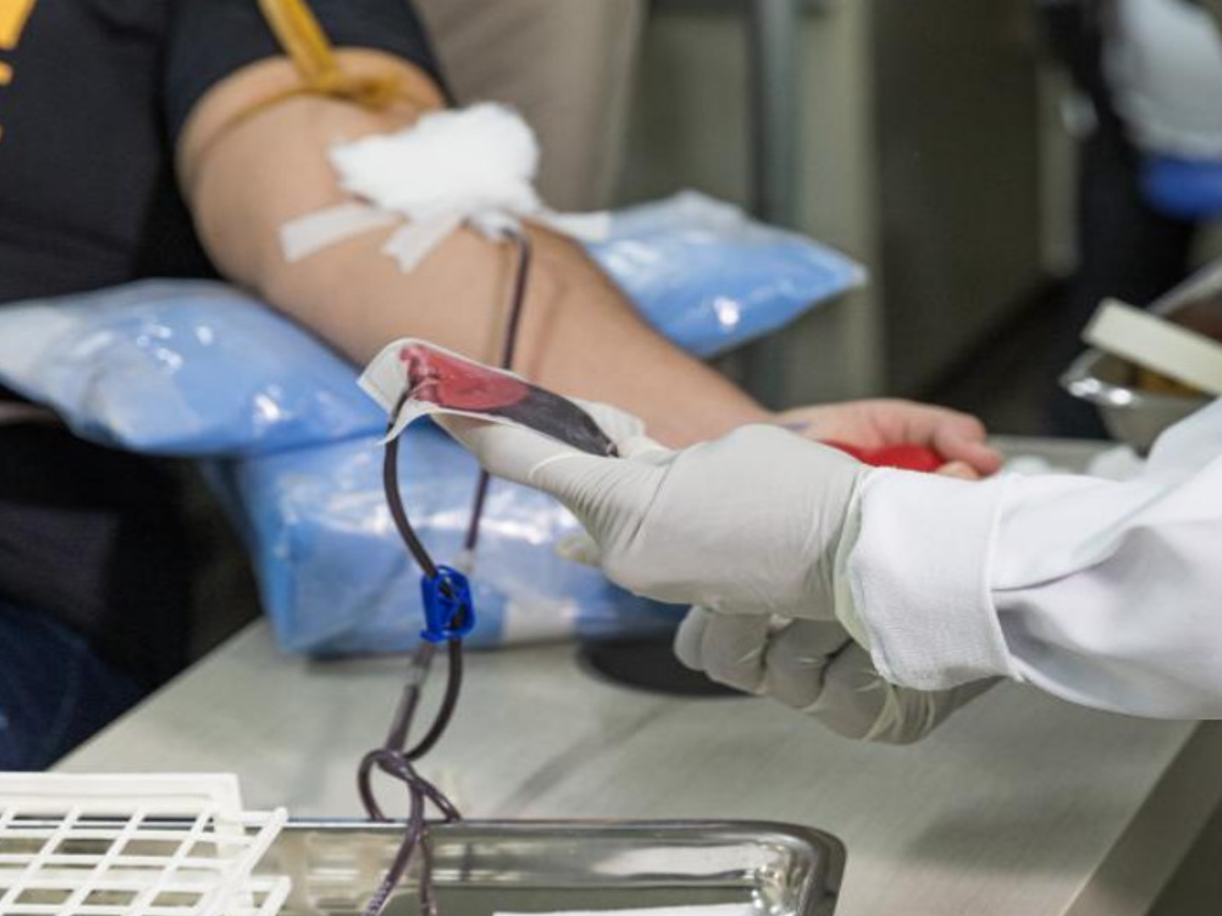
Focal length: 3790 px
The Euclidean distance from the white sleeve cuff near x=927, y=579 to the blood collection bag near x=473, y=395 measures 0.22 m.
